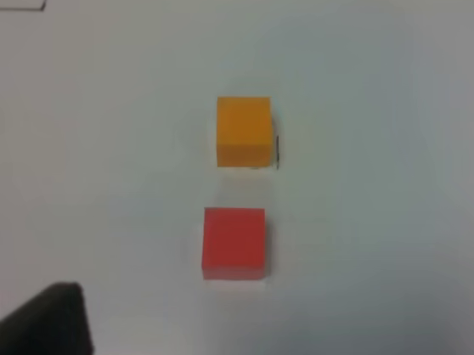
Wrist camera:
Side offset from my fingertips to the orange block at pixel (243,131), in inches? 0.9 inches left
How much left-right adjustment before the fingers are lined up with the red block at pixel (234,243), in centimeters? 2.7 centimeters left
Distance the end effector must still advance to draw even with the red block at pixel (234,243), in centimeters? 18.8 centimeters
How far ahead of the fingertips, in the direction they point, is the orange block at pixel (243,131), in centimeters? 24.8 centimeters
